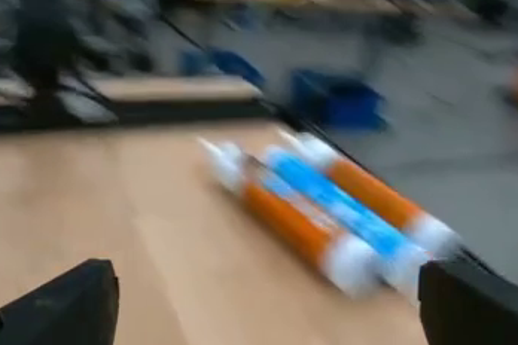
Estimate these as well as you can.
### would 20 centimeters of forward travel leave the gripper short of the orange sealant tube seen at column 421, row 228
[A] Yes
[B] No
A

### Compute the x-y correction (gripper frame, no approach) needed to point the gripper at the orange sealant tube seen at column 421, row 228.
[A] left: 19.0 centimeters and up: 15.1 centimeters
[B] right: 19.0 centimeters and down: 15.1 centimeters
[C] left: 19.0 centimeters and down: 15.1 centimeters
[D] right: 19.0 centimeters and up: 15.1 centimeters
B

